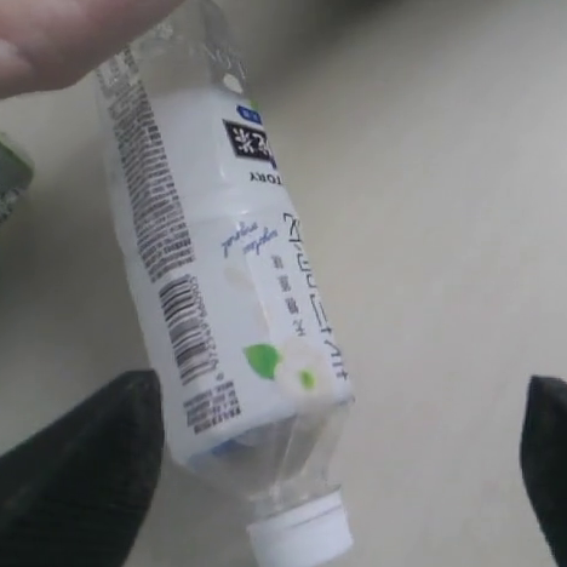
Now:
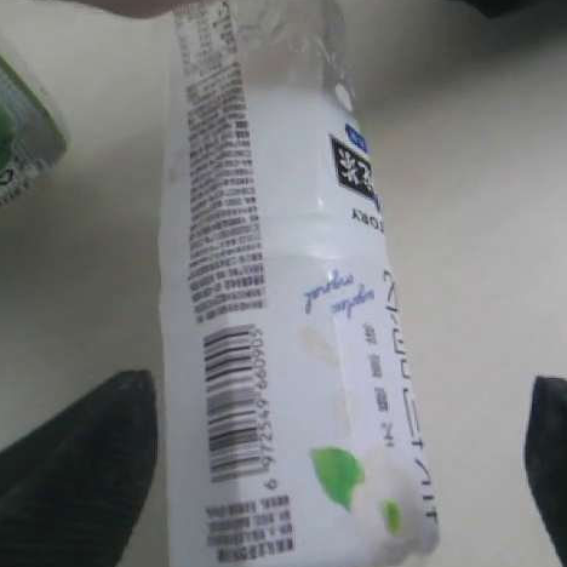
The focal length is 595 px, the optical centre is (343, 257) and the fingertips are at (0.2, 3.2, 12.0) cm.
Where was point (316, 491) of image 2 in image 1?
[250, 374]
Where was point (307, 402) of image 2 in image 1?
[235, 318]
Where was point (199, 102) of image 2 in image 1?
[119, 117]
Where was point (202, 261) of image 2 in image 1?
[146, 237]
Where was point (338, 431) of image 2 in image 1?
[260, 332]
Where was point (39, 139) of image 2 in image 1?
[10, 173]
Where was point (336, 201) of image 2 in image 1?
[235, 170]
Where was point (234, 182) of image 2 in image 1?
[156, 174]
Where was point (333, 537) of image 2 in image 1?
[266, 400]
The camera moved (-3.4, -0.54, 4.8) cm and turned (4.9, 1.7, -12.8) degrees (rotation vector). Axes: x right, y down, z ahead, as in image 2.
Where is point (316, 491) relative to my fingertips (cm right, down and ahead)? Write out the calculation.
Match in image 1: (250, 374)
Lens distortion: small
Corrected for the turn = (250, 374) rotated by (-4.9, -1.7, 12.8) degrees = (200, 402)
Disparity in x = 200 - 316 = -116 px
Pixels from centre = 200 - 343 = -143 px
Depth = (focal length × move right - pixels from centre × move ahead) / disparity = (595 × (-3.4) - (-143) × 4.8) / (-116) = (-2023 - (-686.4)) / (-116) = -1336.6 / (-116) = 11.5 cm
Right of the camera = (x - centre x) × depth / focal length = (316 - 343) × 11.5 / 595 = -0.5 cm
Down from the camera = (y - centre y) × depth / focal length = (491 - 257) × 11.5 / 595 = 4.5 cm
From the fingertips = (right, down, depth) - fingertips = (-0.5, 4.5, 11.5) - (0.2, 3.2, 12.0) = (-0.7, 1.3, -0.5) cm
Between the fingers? maybe
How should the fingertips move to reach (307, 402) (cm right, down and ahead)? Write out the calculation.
Match in image 1: (235, 318)
Lens distortion: small
Corrected for the turn = (235, 318) rotated by (-4.9, -1.7, 12.8) degrees = (199, 342)
Disparity in x = 199 - 307 = -108 px
Pixels from centre = 199 - 343 = -144 px
Depth = (focal length × move right - pixels from centre × move ahead) / disparity = (595 × (-3.4) - (-144) × 4.8) / (-108) = (-2023 - (-691.2)) / (-108) = -1331.8 / (-108) = 12.3 cm
Right of the camera = (x - centre x) × depth / focal length = (307 - 343) × 12.3 / 595 = -0.7 cm
Down from the camera = (y - centre y) × depth / focal length = (402 - 257) × 12.3 / 595 = 3.0 cm
From the fingertips = (right, down, depth) - fingertips = (-0.7, 3.0, 12.3) - (0.2, 3.2, 12.0) = (-0.9, -0.2, 0.3) cm
Between the fingers? yes
